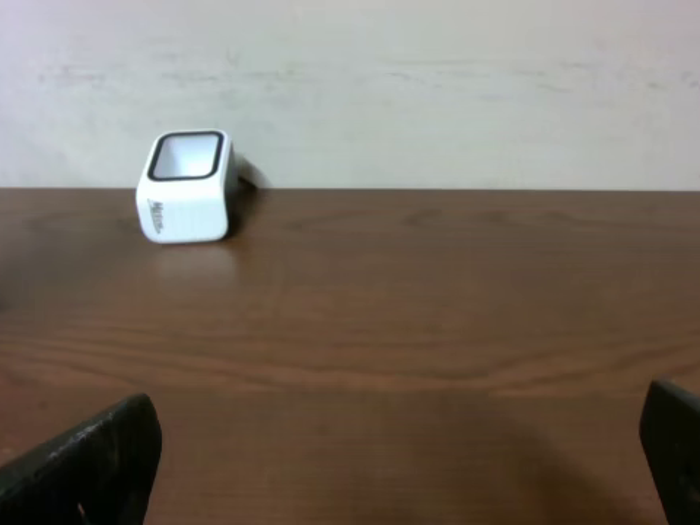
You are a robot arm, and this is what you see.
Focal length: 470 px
Give the depth of the surface at [203, 356] relative to the camera. Answer in cm. Tell me briefly.
Answer: Roughly 36.1 cm.
Compute the depth of the surface at [573, 51] in camera coordinates. Answer in cm. Tell me briefly.
Answer: Approximately 49.4 cm.
Give me the direct distance from the surface at [203, 356] to the surface at [573, 51]. Answer in cm. Tell me briefly.
Answer: About 48.2 cm apart.
Is the surface at [461, 197] out past 30 cm from the camera? (Y/N)
Answer: Y
